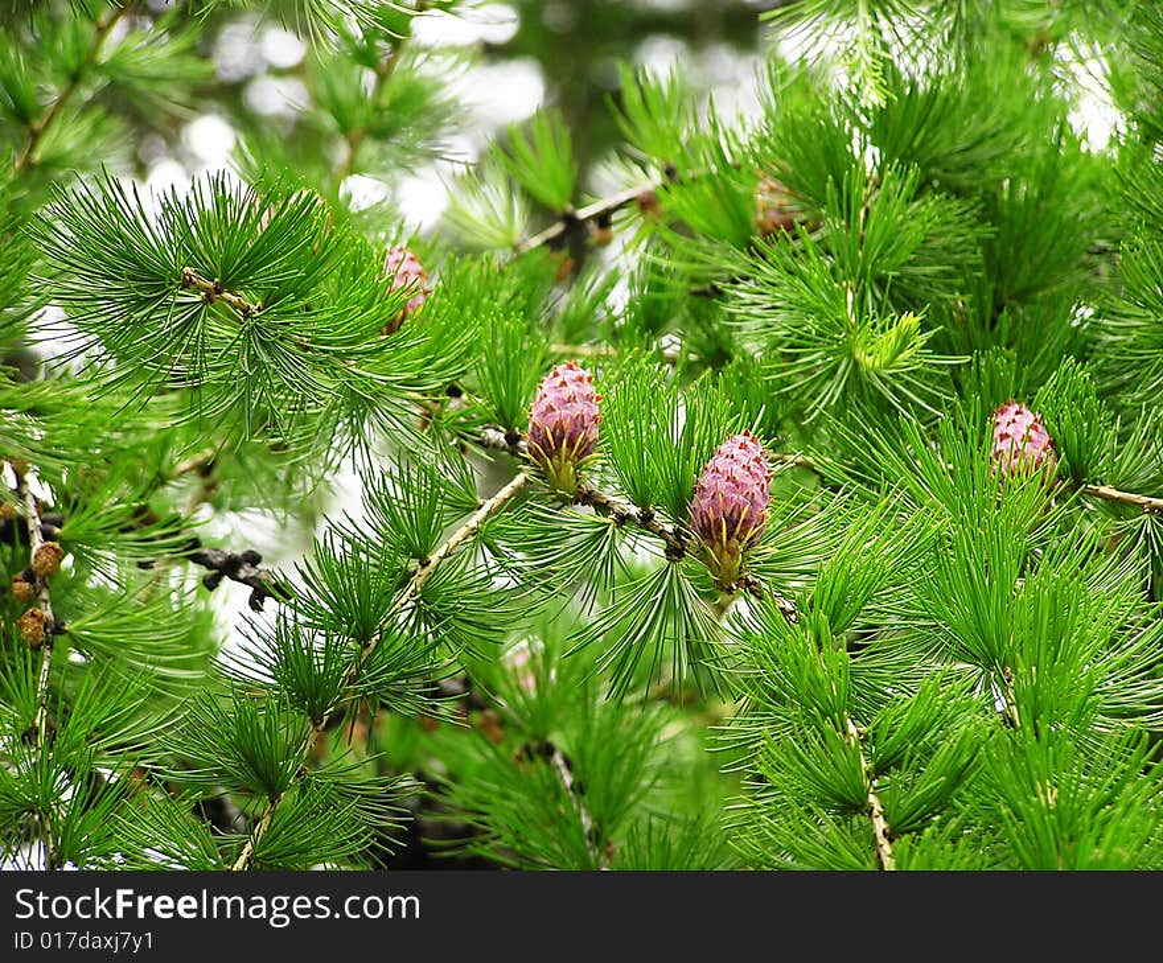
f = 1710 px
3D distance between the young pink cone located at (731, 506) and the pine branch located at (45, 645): 13.9 cm
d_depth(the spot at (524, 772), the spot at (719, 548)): 11.2 cm
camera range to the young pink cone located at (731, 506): 28.4 cm
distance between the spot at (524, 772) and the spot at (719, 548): 13.1 cm
